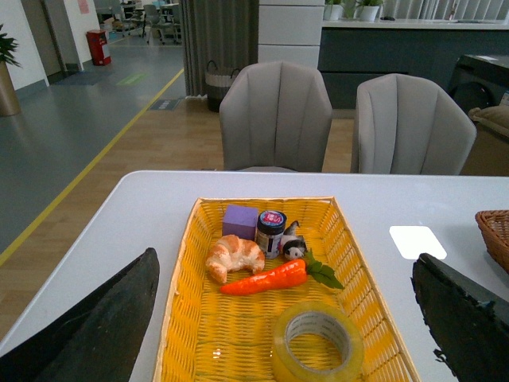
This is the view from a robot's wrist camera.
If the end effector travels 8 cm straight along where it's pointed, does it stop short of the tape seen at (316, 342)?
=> yes
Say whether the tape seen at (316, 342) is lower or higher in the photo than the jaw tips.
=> The tape seen at (316, 342) is lower in the photo.
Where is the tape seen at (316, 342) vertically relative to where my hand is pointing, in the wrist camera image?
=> Around 32.9 cm down, I think.
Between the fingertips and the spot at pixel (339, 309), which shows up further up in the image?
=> The fingertips are further up in the image.
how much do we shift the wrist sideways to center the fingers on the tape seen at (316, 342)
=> It's 7.9 cm to the right.
